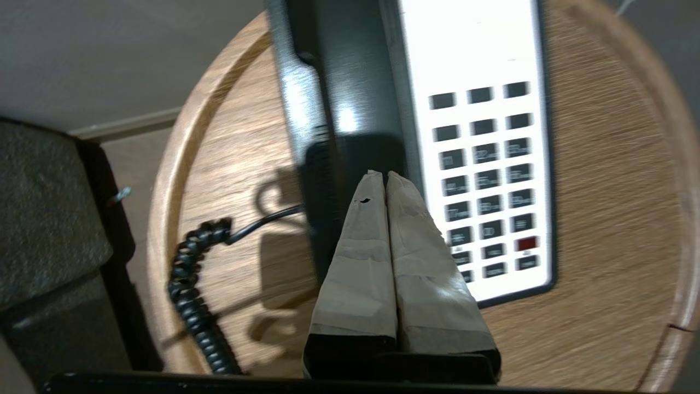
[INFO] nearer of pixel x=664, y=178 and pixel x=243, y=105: Pixel x=243, y=105
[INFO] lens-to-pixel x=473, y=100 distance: 0.196 metres
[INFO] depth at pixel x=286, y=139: 0.229 metres
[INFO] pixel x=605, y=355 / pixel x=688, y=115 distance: 0.192 metres
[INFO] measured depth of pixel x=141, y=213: 0.781 metres
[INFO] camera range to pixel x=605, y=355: 0.272 metres
